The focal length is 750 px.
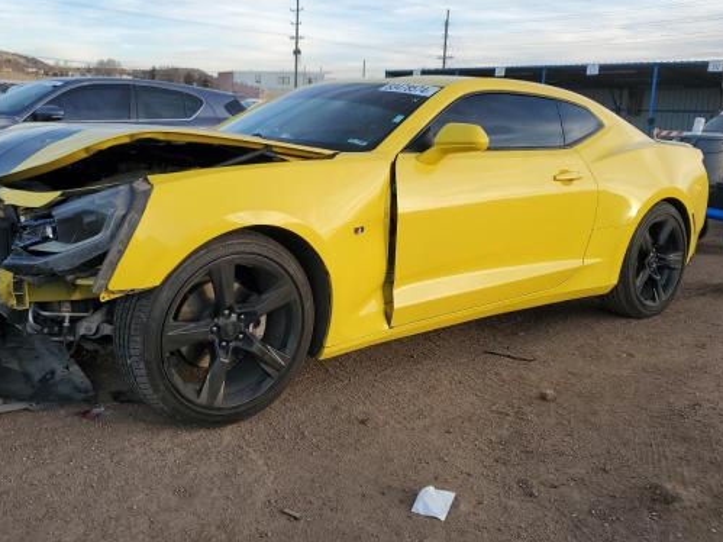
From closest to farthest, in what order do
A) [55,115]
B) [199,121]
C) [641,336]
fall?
[641,336]
[55,115]
[199,121]

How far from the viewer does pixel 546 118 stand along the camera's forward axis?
177 inches

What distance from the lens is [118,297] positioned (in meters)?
2.88

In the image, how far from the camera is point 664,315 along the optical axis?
209 inches

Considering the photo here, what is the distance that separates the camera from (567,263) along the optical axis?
4.44 metres

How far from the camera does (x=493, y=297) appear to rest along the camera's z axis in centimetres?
407

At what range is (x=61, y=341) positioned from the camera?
2.96m

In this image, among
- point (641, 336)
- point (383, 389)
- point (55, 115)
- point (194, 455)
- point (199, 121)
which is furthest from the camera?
point (199, 121)

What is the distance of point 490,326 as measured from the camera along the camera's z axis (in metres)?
4.88

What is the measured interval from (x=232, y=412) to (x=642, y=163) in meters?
3.16

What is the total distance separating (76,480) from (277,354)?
966 mm

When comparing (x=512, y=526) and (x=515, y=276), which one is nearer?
(x=512, y=526)

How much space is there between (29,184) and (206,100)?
5.92 metres

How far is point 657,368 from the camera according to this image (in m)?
4.24

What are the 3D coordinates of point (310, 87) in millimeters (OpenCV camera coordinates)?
(-315, -1136, 4620)

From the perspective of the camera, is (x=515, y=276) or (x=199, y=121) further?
(x=199, y=121)

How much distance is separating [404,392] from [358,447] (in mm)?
656

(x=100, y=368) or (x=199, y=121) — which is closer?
(x=100, y=368)

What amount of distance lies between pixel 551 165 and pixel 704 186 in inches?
69.1

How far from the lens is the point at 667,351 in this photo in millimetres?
4549

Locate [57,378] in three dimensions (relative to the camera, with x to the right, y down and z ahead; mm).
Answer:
(-1401, 497, 3403)

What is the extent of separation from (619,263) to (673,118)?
3619 cm

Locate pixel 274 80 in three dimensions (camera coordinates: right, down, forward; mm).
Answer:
(-7491, -16391, 64030)
